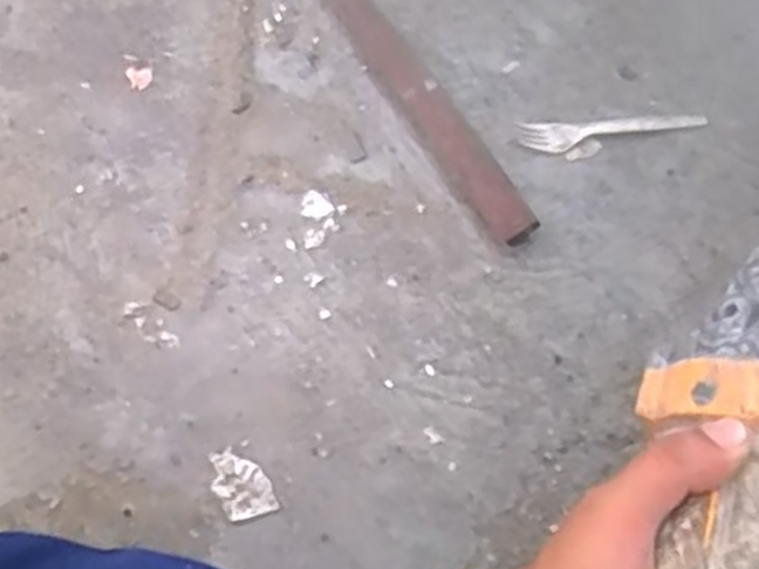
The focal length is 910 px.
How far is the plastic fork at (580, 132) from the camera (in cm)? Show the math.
Endpoints: (517, 136), (706, 124)
True size ≈ 14.3 cm
Size in the image = √((706 - 517)² + (136 - 124)²) = 189 px
Depth = focal length · true size / size in the image = 910 · 14.3 / 189 = 68.9 cm
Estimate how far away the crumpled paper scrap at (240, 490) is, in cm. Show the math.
Endpoints: (226, 448), (252, 520)
True size ≈ 4.9 cm
Size in the image = √((252 - 226)² + (520 - 448)²) = 77 px
Depth = focal length · true size / size in the image = 910 · 4.9 / 77 = 57.9 cm
